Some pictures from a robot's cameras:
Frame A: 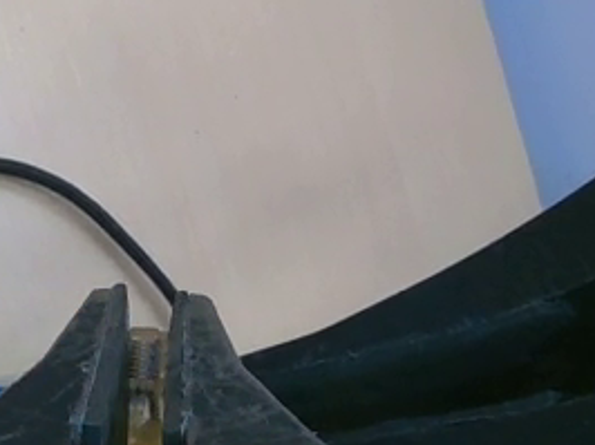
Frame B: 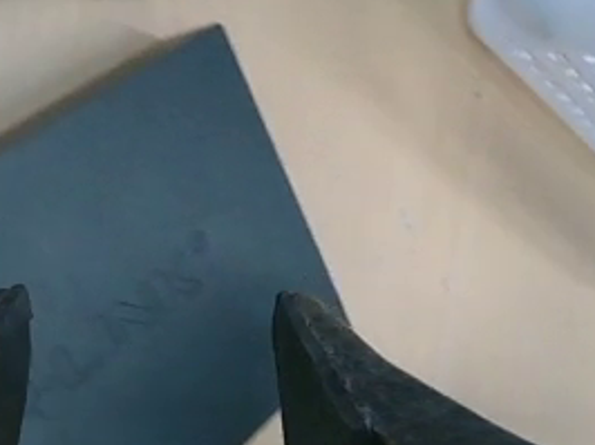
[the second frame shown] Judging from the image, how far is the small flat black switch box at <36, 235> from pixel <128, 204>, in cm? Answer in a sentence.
Between the small flat black switch box at <36, 235> and pixel <128, 204>, the distance is 2.5 centimeters.
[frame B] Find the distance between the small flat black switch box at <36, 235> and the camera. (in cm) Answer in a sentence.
The small flat black switch box at <36, 235> lies at roughly 18.6 centimeters from the camera.
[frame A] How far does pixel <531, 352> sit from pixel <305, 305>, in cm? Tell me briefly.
distance from pixel <305, 305> to pixel <531, 352> is roughly 30.4 centimeters
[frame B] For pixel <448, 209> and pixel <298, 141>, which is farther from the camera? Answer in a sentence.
In terms of distance to the camera, between pixel <448, 209> and pixel <298, 141> the larger belongs to pixel <448, 209>.
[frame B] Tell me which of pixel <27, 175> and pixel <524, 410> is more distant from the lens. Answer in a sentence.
Between pixel <27, 175> and pixel <524, 410>, the more distant from the lens is pixel <524, 410>.
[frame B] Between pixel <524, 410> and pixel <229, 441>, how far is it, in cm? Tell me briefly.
Going straight from pixel <229, 441> to pixel <524, 410> covers 17.8 centimeters.
